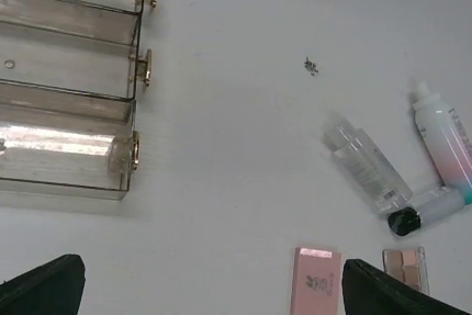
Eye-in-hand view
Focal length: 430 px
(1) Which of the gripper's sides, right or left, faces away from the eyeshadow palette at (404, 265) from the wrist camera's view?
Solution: left
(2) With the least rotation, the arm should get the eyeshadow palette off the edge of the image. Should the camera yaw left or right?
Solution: left
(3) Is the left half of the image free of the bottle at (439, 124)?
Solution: yes
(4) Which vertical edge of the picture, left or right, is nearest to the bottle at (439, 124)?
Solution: right
